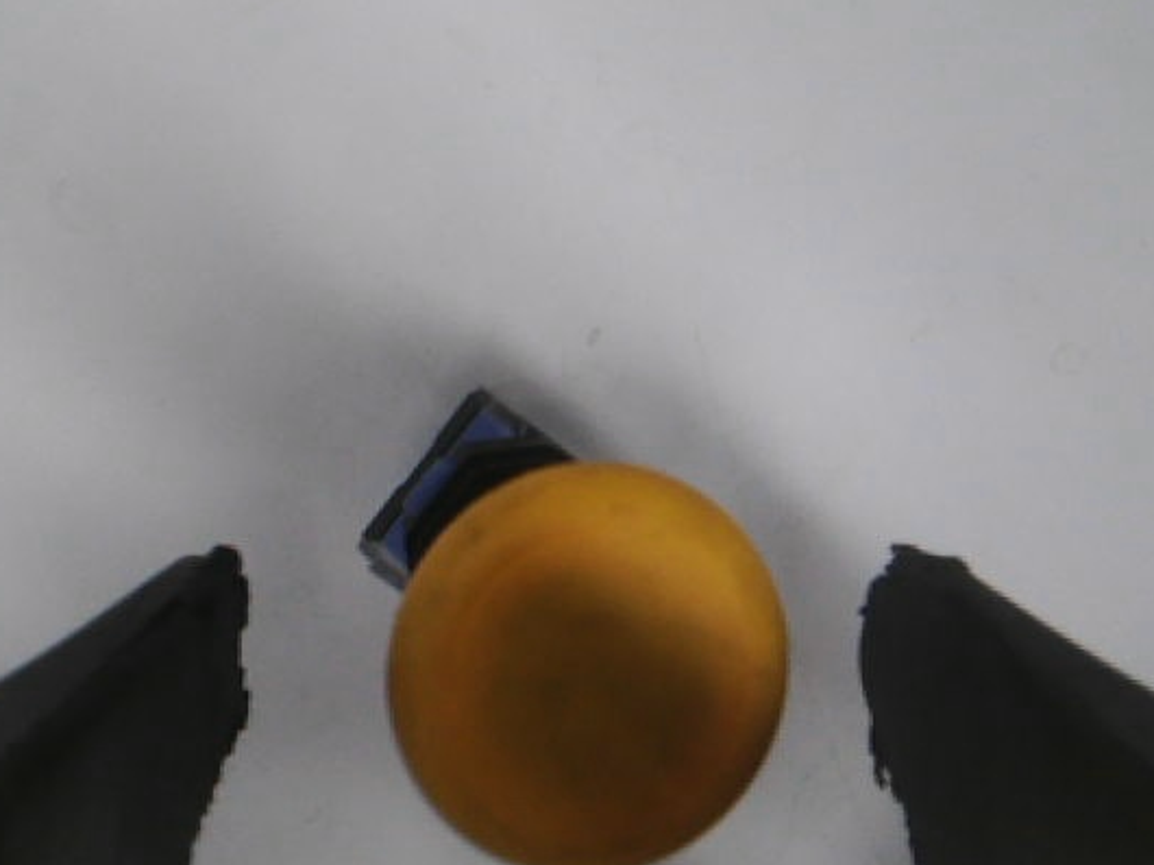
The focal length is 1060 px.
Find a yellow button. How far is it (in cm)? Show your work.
Pixel: (588, 663)
Edges: (477, 846), (643, 470)
Apparent size = √((643 - 477)² + (846 - 470)²) = 411 px
Actual size ≈ 3.8 cm
Depth = focal length × actual size / apparent size = 1060 × 3.8 / 411 = 9.8 cm
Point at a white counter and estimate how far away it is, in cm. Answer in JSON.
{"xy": [737, 168], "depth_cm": 17.9}
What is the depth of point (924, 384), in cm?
18.6
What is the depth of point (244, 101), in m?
0.17
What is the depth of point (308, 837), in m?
0.17
